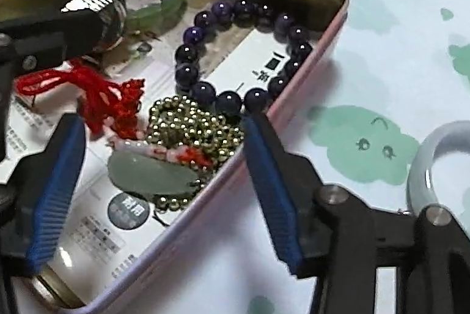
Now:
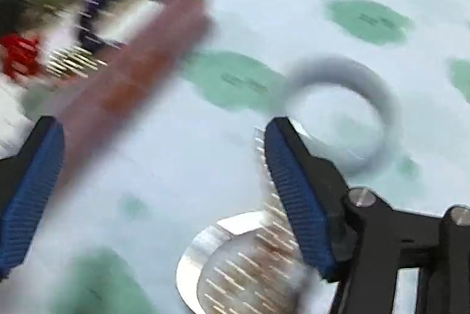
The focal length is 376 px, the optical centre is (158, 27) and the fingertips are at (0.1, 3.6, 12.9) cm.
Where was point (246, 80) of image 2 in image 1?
[377, 144]
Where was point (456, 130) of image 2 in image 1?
out of view
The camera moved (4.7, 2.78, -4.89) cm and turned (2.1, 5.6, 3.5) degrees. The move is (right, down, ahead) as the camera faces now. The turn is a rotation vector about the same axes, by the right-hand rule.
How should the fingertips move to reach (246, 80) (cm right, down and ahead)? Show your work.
Match in image 1: (377, 144)
Lens distortion: too large to triangulate
Estimated depth ≈ 21.7 cm
Right of the camera = (x − centre x) × depth ÷ focal length = (246 − 158) × 21.7 ÷ 376 = 5.1 cm
Down from the camera = (y − centre y) × depth ÷ focal length = (80 − 27) × 21.7 ÷ 376 = 3.1 cm
From the fingertips = (right, down, depth) − fingertips = (5.1, 3.1, 21.7) − (0.1, 3.6, 12.9) = (5.0, -0.5, 8.8) cm
Between the fingers? no
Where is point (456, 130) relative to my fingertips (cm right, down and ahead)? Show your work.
Match in image 1: out of view, so can't triangulate
Estimated depth ≈ 16.4 cm
Right of the camera ≈ 17.6 cm
Down from the camera ≈ 6.1 cm
From the fingertips = (right, down, depth) − fingertips = (17.6, 6.1, 16.4) − (0.1, 3.6, 12.9) = (17.5, 2.5, 3.5) cm
Between the fingers? no
